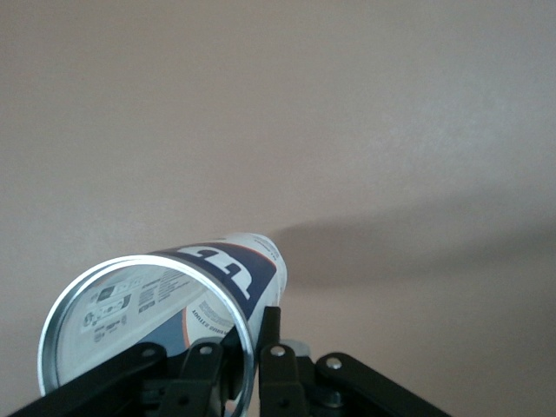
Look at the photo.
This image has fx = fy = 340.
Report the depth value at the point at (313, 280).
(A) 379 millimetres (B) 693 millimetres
(A)
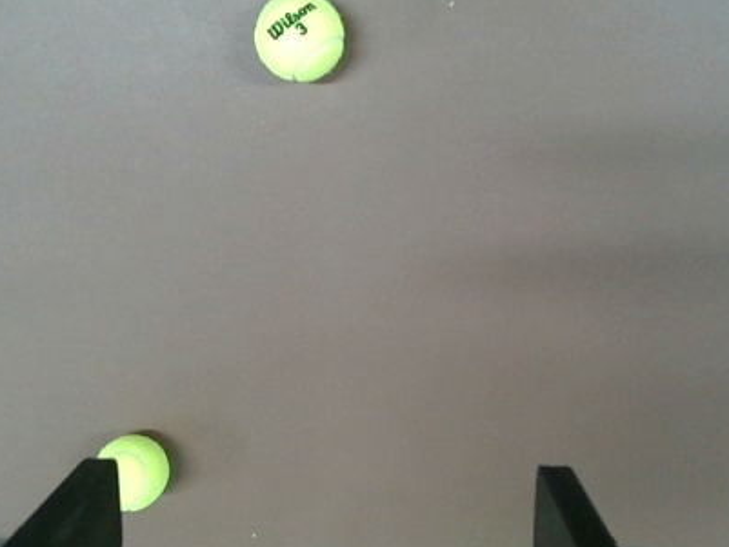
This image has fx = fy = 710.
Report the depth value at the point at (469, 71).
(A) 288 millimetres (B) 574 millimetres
(B)
